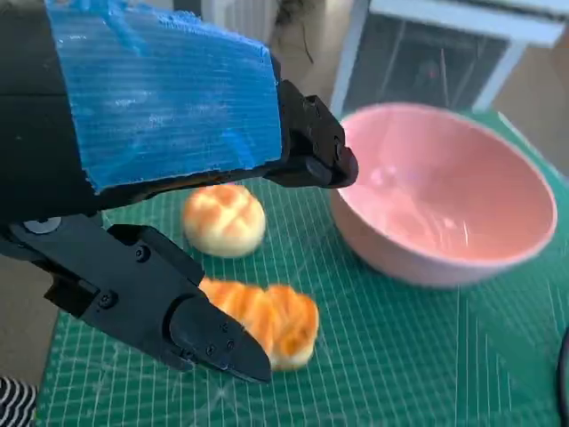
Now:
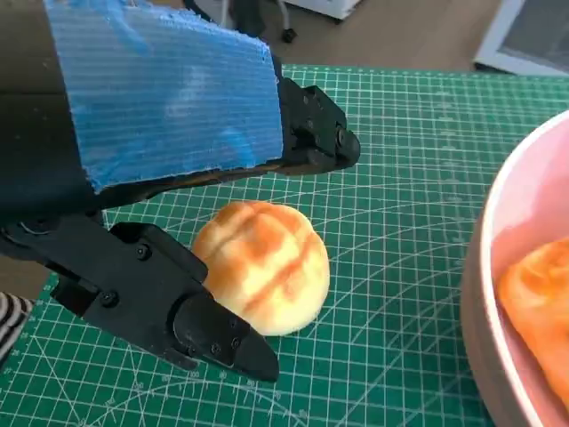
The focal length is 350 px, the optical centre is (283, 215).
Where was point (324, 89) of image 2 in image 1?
hidden
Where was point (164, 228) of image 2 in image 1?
[148, 219]
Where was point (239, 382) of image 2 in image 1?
hidden
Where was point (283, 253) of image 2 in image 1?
[239, 202]
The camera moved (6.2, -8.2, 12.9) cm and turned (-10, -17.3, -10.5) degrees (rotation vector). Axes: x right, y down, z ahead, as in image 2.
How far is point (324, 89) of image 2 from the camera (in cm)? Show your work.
In image 1: hidden, so can't triangulate
Depth by eye ~ 29.2 cm
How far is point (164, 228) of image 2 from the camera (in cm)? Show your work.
In image 1: (148, 219)
Lens distortion: small
With the camera's turn undone = (148, 219) rotated by (10, 17.3, 10.5) degrees = (265, 145)
Disparity in x = 265 - 164 = 101 px
Pixels from centre = 265 - 283 = -18 px
Depth = (focal length * move right - pixels from centre * move ahead) / disparity = (350 * 6.2 - (-18) * 12.9) / 101 = (2170 - (-232.2)) / 101 = 2402.2 / 101 = 23.8 cm
